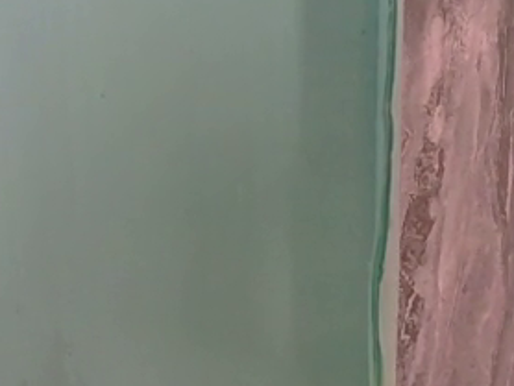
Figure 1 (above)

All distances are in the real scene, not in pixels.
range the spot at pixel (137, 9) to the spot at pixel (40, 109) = 2.2 cm
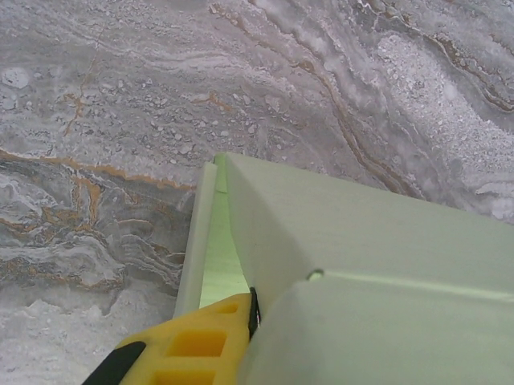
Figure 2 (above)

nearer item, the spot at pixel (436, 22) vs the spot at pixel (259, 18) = the spot at pixel (259, 18)
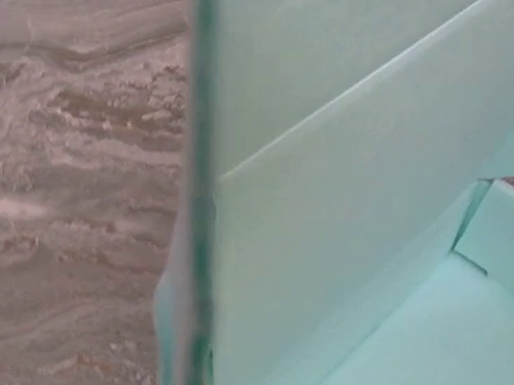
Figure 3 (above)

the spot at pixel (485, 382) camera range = 20.1 cm
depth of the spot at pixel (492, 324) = 21.7 cm
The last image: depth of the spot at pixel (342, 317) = 16.8 cm
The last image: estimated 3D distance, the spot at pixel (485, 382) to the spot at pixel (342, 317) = 7.2 cm
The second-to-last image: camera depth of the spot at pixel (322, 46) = 19.7 cm
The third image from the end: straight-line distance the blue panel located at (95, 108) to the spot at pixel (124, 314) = 3.6 cm
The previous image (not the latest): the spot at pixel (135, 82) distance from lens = 16.0 cm
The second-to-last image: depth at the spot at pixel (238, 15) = 18.2 cm
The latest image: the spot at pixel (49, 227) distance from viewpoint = 24.6 cm
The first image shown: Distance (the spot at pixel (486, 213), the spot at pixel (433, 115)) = 8.6 cm
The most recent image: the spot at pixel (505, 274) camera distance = 22.6 cm
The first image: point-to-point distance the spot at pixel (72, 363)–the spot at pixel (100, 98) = 4.5 cm
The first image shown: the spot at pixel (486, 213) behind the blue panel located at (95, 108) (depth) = 25.2 cm
